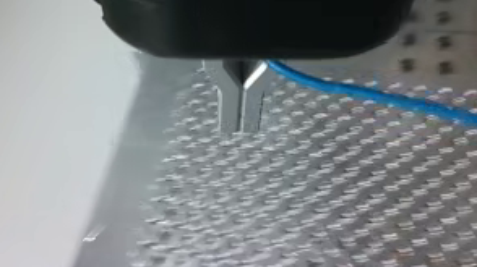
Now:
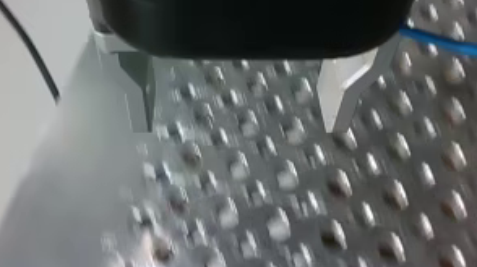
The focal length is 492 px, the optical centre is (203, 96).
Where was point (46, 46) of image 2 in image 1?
out of view
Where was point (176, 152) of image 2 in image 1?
out of view
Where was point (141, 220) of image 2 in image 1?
out of view
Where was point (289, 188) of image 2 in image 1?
out of view
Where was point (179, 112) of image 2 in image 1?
out of view
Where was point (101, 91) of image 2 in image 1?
out of view
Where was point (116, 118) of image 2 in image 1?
out of view
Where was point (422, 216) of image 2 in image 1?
out of view
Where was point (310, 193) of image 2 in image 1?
out of view
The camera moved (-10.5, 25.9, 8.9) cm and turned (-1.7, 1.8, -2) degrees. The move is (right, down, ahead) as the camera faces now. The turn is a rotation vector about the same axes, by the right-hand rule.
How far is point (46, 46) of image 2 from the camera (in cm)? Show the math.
In image 1: out of view, so can't triangulate
Depth: about 27.2 cm
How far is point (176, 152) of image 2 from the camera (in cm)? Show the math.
In image 1: out of view, so can't triangulate
Depth: about 21.3 cm
